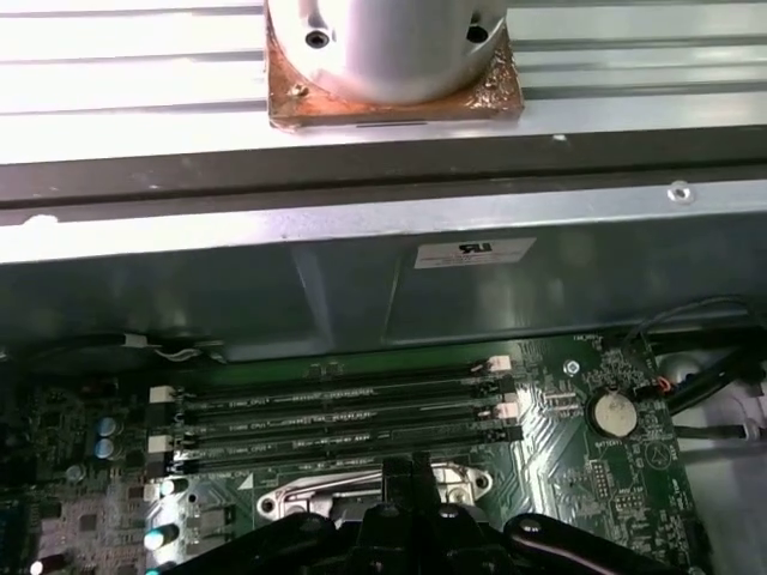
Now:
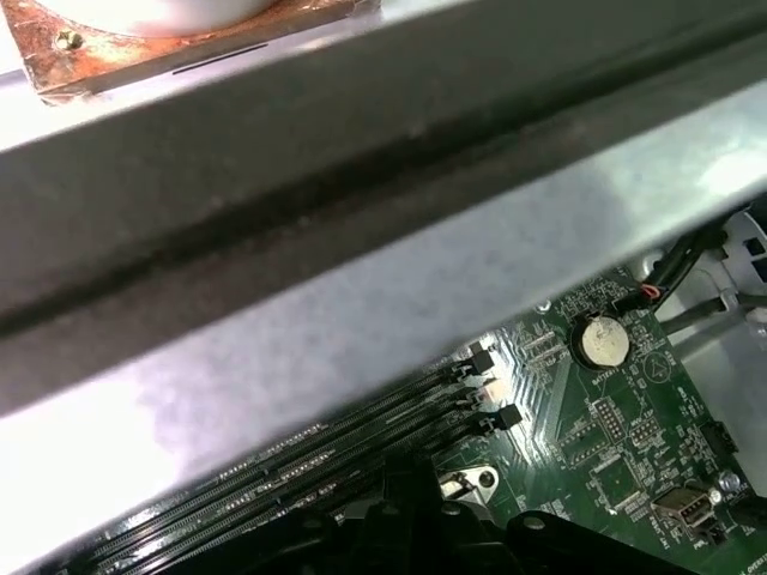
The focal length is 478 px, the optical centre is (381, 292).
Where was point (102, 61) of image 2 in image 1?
[315, 108]
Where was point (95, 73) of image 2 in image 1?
[308, 114]
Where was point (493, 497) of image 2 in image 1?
[482, 498]
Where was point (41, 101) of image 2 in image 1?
[269, 122]
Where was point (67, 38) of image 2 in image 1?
[300, 89]
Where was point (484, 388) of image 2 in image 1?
[502, 405]
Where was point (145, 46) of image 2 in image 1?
[345, 105]
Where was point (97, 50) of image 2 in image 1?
[315, 100]
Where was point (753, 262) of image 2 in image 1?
out of view
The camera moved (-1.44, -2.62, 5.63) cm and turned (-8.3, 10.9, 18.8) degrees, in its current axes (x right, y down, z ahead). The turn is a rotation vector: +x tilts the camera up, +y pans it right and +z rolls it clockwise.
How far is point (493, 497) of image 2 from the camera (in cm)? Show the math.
Match in image 1: (482, 498)
Lens distortion: small
With the camera's turn undone = (482, 498) rotated by (8.3, -10.9, -18.8) degrees = (434, 391)
Shift in y = 391 − 497 = -106 px
Pixels from centre = 391 − 292 = 99 px
Depth = (focal length × move down − pixels from centre × move ahead) ÷ shift = (478 × (-2.62) − 99 × 5.63) ÷ (-106) = (-1252.36 − 557.37) ÷ (-106) = -1809.73 ÷ (-106) = 17.1 cm
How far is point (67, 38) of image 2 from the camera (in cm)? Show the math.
Match in image 1: (300, 89)
Lens distortion: small
With the camera's turn undone = (300, 89) rotated by (8.3, -10.9, -18.8) degrees = (109, 44)
Shift in x = 109 − 67 = 42 px
Pixels from centre = 109 − 381 = -272 px
Depth = (focal length × move right − pixels from centre × move ahead) ÷ shift = (478 × (-1.44) − (-272) × 5.63) ÷ 42 = (-688.32 − (-1531.36)) ÷ 42 = 843.04 ÷ 42 = 20.1 cm
